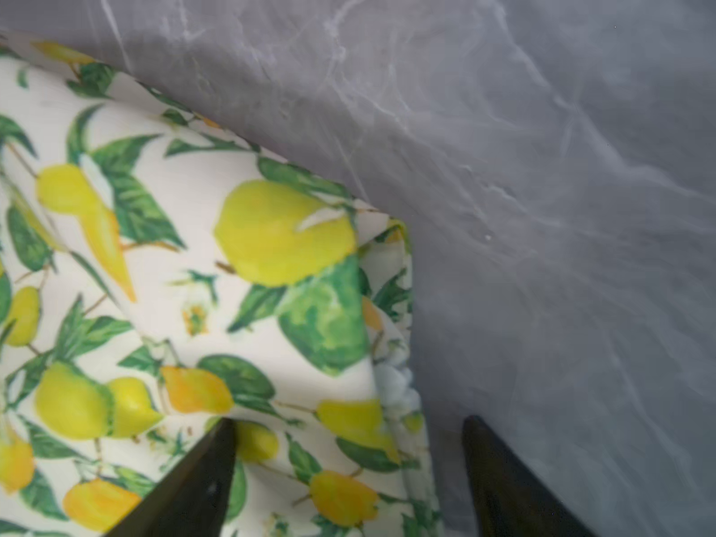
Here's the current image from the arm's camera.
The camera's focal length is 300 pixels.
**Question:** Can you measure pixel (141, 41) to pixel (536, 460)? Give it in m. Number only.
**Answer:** 0.217

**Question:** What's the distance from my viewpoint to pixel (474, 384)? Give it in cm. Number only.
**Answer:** 10.2

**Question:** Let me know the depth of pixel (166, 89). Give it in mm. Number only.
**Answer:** 125

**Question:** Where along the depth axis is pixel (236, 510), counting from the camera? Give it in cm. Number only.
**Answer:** 8.6

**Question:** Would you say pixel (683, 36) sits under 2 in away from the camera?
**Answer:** No

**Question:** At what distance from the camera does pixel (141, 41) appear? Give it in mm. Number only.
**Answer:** 128

